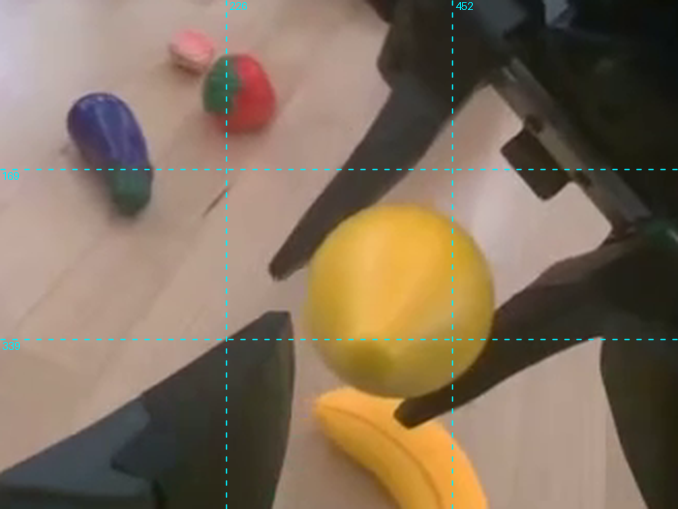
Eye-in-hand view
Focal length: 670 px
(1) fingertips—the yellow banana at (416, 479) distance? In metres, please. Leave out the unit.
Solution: 0.183
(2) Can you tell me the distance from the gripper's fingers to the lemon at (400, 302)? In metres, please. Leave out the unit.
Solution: 0.028
